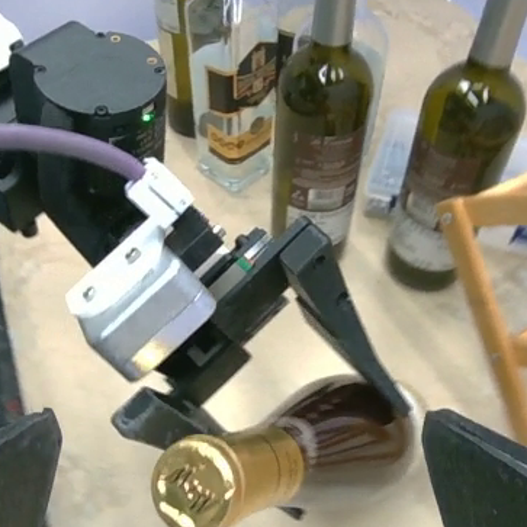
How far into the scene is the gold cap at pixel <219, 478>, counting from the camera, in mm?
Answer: 178mm
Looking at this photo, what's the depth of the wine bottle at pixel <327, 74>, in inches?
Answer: 17.7in
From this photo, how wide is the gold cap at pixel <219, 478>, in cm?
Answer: 2.4cm
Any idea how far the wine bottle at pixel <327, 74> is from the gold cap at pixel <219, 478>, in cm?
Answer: 34.1cm
